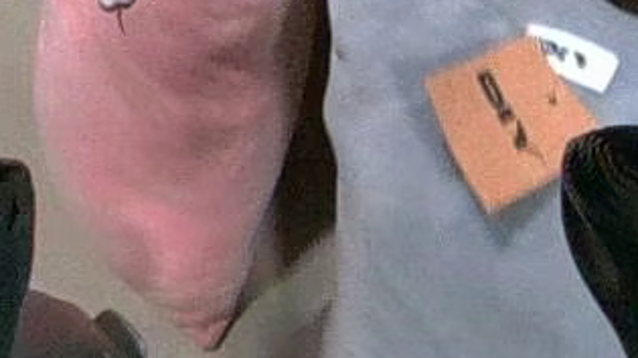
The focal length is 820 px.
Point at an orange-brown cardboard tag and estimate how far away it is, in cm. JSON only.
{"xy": [509, 116], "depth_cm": 24.9}
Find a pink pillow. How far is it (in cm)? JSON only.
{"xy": [175, 29], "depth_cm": 41.2}
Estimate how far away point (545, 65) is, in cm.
25.6
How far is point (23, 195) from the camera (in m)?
0.100
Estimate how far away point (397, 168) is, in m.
0.265
